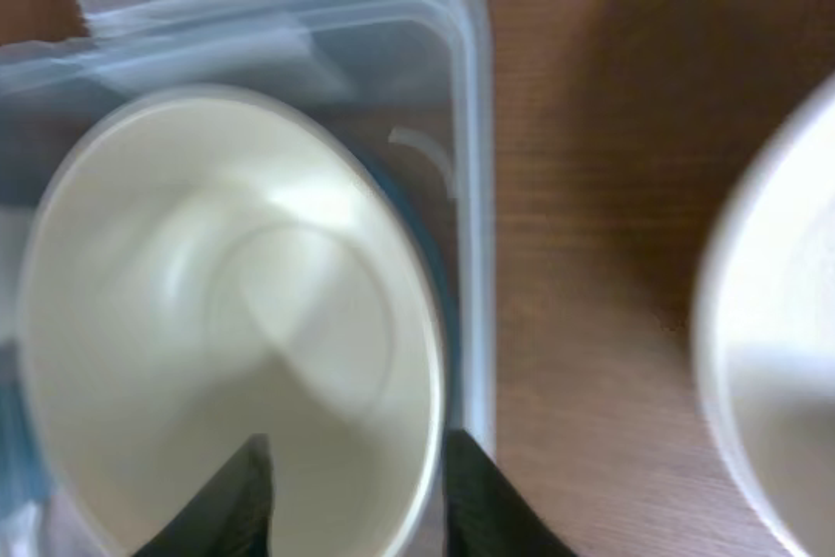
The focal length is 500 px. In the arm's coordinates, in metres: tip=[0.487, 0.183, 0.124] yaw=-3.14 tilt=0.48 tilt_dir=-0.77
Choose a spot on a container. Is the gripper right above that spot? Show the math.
Container: at (381, 64)
Spot straight below the gripper: (450, 330)
Offset right in the image ≈ -0.032 m
Offset up in the image ≈ 0.112 m
Image right, in the arm's axes = (cos(yaw), sin(yaw)) = (cos(-3.14), sin(-3.14)) = (-1.000, -0.002)
Image up, in the arm's axes = (-sin(yaw), cos(yaw)) = (0.002, -1.000)
Move = offset right × image right + offset up × image up = -0.032 × (-1.000, -0.002) + 0.112 × (0.002, -1.000) = (0.032, -0.112) m
Target = tip + move = (0.487, 0.183) + (0.032, -0.112) = (0.519, 0.071) m
Distance to move = √(0.032² + (-0.112)²) = 0.116 m
Lined up (within 0.02 m)? 0.116 ≥ 0.02, so no
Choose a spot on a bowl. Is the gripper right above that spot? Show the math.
Bowl: at (229, 319)
Spot straight below the gripper: (450, 330)
Offset right in the image ≈ -0.095 m
Offset up in the image ≈ 0.002 m
Image right, in the arm's axes = (cos(yaw), sin(yaw)) = (cos(-3.14), sin(-3.14)) = (-1.000, -0.002)
Image up, in the arm's axes = (-sin(yaw), cos(yaw)) = (0.002, -1.000)
Move = offset right × image right + offset up × image up = -0.095 × (-1.000, -0.002) + 0.002 × (0.002, -1.000) = (0.095, -0.002) m
Target = tip + move = (0.487, 0.183) + (0.095, -0.002) = (0.582, 0.181) m
Distance to move = √(0.095² + (-0.002)²) = 0.095 m
Lined up (within 0.02 m)? 0.095 ≥ 0.02, so no
